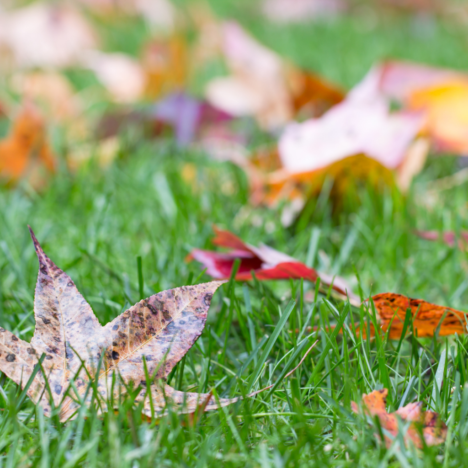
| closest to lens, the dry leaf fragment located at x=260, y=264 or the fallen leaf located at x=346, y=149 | the dry leaf fragment |
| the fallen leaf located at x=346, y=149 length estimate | 138 millimetres |
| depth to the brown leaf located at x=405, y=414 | 367 millimetres |
